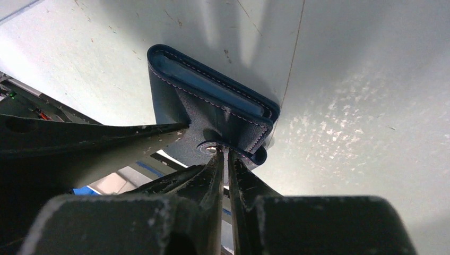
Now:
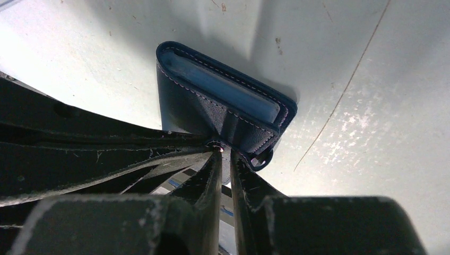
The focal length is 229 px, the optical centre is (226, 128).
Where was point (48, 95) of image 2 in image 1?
[42, 93]
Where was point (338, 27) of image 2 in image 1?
[268, 42]
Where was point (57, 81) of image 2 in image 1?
[49, 80]
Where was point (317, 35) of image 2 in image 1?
[254, 48]
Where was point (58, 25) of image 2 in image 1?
[46, 31]
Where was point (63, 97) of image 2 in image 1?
[57, 95]
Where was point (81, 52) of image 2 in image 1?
[69, 55]
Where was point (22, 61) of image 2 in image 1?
[16, 61]
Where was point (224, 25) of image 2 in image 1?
[183, 37]
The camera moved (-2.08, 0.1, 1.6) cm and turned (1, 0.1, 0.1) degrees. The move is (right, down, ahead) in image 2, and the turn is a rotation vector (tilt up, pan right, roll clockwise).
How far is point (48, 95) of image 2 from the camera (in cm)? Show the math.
Match in image 1: (42, 93)
Lens distortion: small
With the camera's turn undone = (42, 93) rotated by (-1, -0.1, -0.1) degrees = (42, 97)
Parallax in x = 42 - 48 = -6 px, too small to triangulate
Depth ≈ 32.4 cm
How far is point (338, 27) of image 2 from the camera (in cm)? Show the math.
Match in image 1: (268, 42)
Lens distortion: small
With the camera's turn undone = (268, 42) rotated by (-1, -0.1, -0.1) degrees = (267, 46)
Parallax in x = 267 - 338 = -71 px
Pixels from centre = 267 - 226 = 41 px
Depth = (focal length × move right - pixels from centre × move ahead) / parallax = (229 × (-2.08) - 41 × 1.6) / (-71) = (-476.32 - 65.6) / (-71) = -541.92 / (-71) = 7.6 cm
